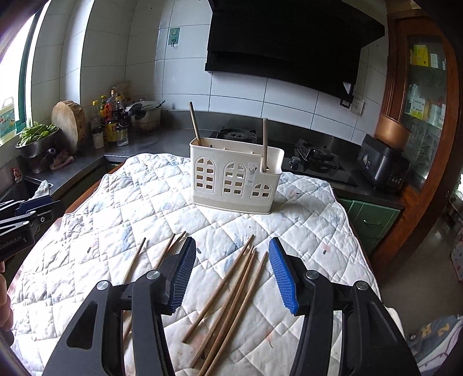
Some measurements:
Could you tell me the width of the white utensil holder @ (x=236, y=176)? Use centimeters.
around 18.9 centimeters
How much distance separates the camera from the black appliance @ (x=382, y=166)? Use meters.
around 0.632 meters
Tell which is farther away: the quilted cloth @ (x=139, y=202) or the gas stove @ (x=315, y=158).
the gas stove
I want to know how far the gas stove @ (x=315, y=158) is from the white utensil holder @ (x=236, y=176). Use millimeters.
around 629 millimeters
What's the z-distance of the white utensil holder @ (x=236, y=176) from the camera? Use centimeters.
around 36.2 centimeters
